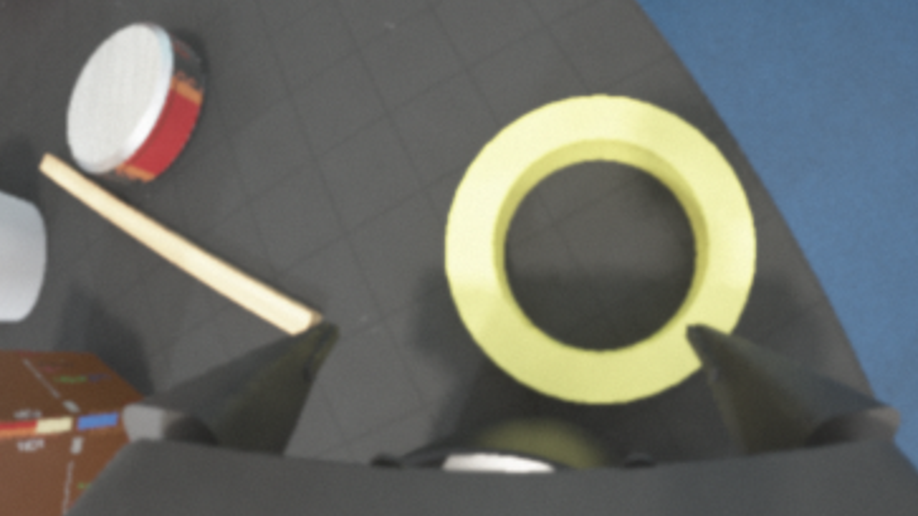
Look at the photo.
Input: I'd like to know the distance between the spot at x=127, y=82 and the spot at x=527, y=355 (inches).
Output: 9.3 inches
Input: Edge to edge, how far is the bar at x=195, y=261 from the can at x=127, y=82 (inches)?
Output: 0.3 inches
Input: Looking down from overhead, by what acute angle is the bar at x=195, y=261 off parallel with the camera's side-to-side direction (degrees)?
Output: 23°
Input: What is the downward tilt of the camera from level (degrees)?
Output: 74°
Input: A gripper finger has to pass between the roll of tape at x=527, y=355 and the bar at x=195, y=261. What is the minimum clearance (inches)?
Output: 2.5 inches
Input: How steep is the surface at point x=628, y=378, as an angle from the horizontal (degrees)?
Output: 0°
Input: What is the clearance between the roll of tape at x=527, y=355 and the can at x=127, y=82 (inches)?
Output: 6.2 inches
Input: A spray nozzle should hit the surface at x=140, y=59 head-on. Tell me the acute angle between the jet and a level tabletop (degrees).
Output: 90°
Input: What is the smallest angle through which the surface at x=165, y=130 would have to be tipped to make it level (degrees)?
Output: 89°
